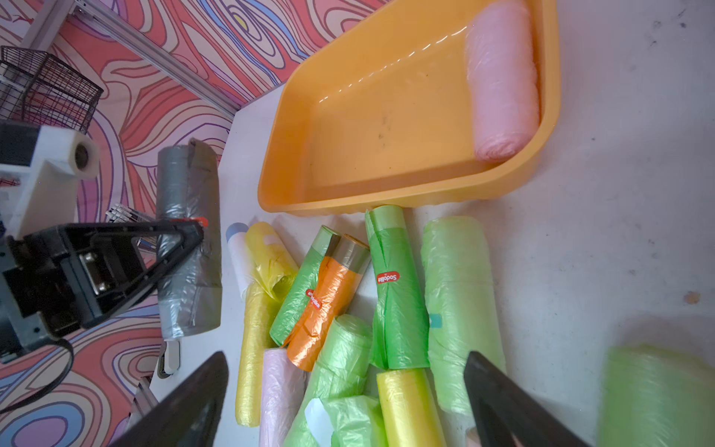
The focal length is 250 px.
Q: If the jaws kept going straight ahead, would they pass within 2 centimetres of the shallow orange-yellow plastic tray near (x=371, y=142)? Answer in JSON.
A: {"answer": false}
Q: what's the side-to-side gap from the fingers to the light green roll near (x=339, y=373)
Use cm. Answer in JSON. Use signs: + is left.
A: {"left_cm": 0.7}
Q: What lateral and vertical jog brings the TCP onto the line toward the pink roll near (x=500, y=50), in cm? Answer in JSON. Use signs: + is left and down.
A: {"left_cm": -14.1, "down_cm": -11.8}
